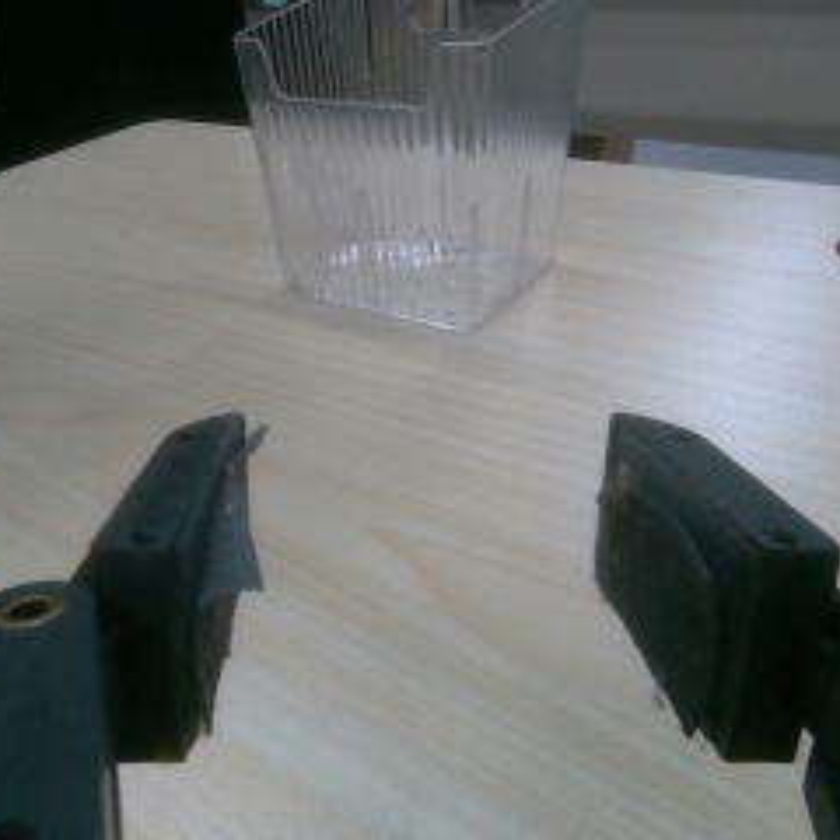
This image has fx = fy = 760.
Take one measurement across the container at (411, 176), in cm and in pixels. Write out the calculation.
Actual span ≈ 12.1 cm
Opposite edges: (264, 164), (561, 164)
Span in pixels = 561 - 264 = 297 px
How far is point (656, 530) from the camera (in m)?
0.085
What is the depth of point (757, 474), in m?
0.221
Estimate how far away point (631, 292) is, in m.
0.318
